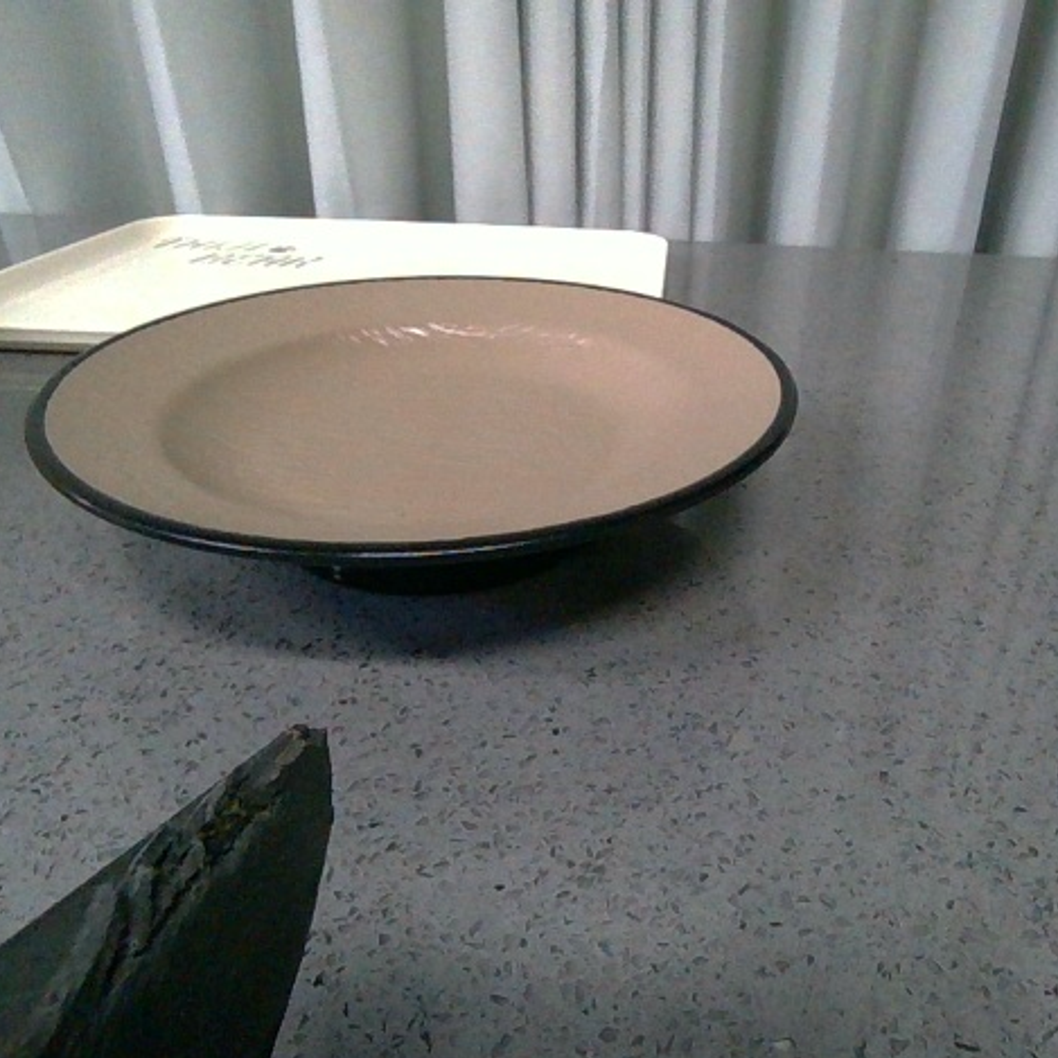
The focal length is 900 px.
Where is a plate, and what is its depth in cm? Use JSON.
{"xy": [411, 407], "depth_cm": 32.6}
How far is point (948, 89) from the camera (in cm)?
63.6
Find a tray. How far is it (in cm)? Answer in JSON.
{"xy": [287, 247], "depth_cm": 65.4}
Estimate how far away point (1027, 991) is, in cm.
15.7
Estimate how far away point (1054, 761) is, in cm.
20.8
